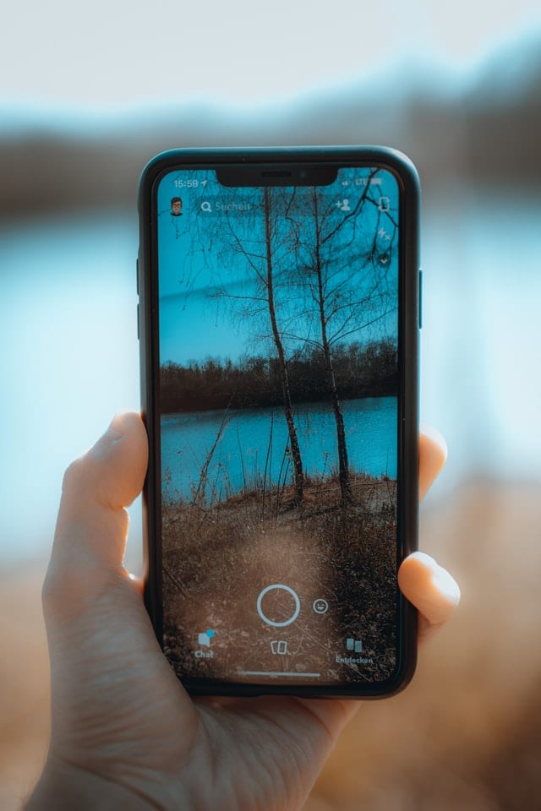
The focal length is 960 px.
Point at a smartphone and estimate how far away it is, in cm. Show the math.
Position in the image: (281, 417)
Opposite edges: (277, 151), (286, 692)
Size in the image = √((286 - 277)² + (692 - 151)²) = 541 px
Actual size ≈ 15.1 cm
Distance = focal length · actual size / size in the image = 960 · 15.1 / 541 = 26.8 cm
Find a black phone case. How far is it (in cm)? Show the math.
Position in the image: (403, 370)
Opposite edges: (272, 150), (314, 695)
Size in the image = √((314 - 272)² + (695 - 150)²) = 547 px
Actual size ≈ 15.3 cm
Distance = focal length · actual size / size in the image = 960 · 15.3 / 547 = 26.9 cm
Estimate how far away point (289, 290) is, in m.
0.27
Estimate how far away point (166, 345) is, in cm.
27.0
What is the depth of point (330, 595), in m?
0.27
